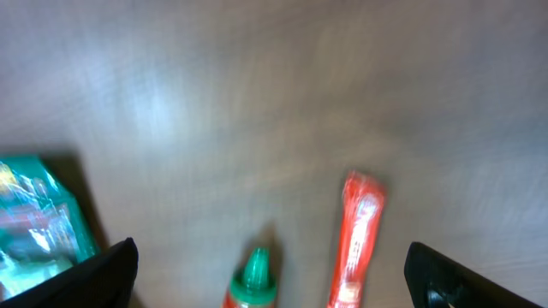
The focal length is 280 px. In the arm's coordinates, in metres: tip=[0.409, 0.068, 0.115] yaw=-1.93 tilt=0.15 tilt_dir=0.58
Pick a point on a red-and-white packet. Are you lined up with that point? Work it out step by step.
Red-and-white packet: at (364, 195)
Spot straight below the gripper: (292, 143)
Error right in the image ~ 0.056 m
Error up in the image ~ -0.036 m
Image right, in the arm's axes = (cos(yaw), sin(yaw)) = (cos(-1.93), sin(-1.93)) = (-0.352, -0.936)
Image up, in the arm's axes = (-sin(yaw), cos(yaw)) = (0.936, -0.352)
Move = error right * image right + error up * image up = 0.056 * (-0.352, -0.936) + (-0.036) * (0.936, -0.352) = (-0.053, -0.040) m
New position = tip + move = (0.409, 0.068) + (-0.053, -0.040) = (0.356, 0.028) m
Distance to move = sqrt((-0.053)**2 + (-0.040)**2) = 0.066 m
Lined up (within 0.02 m)? 0.066 >= 0.02, so no
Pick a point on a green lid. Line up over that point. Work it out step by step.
Green lid: at (253, 287)
Spot straight below the gripper: (292, 143)
Error right in the image ~ -0.030 m
Error up in the image ~ -0.132 m
Image right, in the arm's axes = (cos(yaw), sin(yaw)) = (cos(-1.93), sin(-1.93)) = (-0.352, -0.936)
Image up, in the arm's axes = (-sin(yaw), cos(yaw)) = (0.936, -0.352)
Move = error right * image right + error up * image up = -0.030 * (-0.352, -0.936) + (-0.132) * (0.936, -0.352) = (-0.113, 0.075) m
New position = tip + move = (0.409, 0.068) + (-0.113, 0.075) = (0.296, 0.143) m
Distance to move = sqrt((-0.113)**2 + 0.075**2) = 0.136 m
Lined up to begin with (within 0.02 m)? 0.136 >= 0.02, so no
